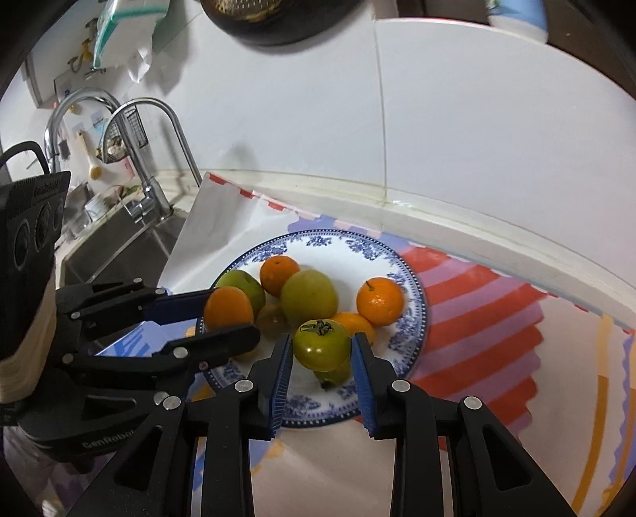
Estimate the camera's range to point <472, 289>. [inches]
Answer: Approximately 8.4 inches
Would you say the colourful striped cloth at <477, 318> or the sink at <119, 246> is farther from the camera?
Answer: The sink
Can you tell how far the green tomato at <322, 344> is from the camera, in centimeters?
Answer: Approximately 11.5 centimeters
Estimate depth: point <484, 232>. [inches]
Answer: Approximately 8.3 inches
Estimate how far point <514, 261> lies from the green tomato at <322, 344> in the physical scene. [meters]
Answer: Approximately 0.218 meters
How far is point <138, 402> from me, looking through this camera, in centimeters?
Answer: Approximately 6.5 centimeters
